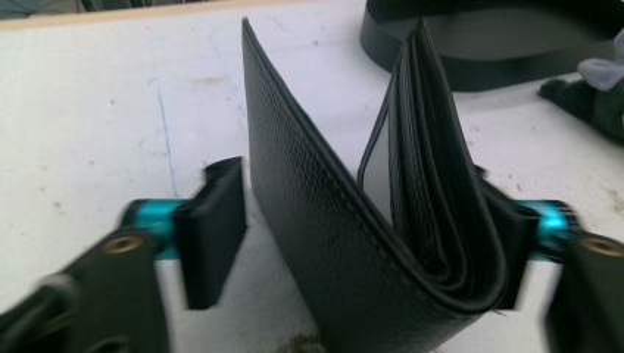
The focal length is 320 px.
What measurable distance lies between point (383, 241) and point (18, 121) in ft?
0.872

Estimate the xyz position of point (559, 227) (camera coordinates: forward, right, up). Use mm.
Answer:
(80, 62, -13)

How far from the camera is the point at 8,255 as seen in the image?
0.155 m

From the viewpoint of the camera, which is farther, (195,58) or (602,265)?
(195,58)

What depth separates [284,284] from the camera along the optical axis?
0.503ft

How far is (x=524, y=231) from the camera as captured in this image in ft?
0.248

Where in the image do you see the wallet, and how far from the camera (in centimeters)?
(331,243), 8.6 centimeters

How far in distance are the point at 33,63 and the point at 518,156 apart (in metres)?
0.381

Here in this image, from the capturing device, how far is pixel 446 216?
81 mm

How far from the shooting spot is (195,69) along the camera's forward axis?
0.869 ft

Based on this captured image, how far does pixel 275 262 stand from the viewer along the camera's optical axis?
0.526ft

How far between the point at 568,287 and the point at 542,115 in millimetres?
240

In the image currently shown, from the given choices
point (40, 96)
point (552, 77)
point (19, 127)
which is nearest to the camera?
point (19, 127)

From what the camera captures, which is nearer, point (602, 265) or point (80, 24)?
point (602, 265)

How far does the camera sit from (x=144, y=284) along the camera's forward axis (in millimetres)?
57

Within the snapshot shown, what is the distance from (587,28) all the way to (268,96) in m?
0.442

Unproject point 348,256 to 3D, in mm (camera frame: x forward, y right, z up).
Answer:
(81, 9, -20)

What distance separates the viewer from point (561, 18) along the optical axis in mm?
377
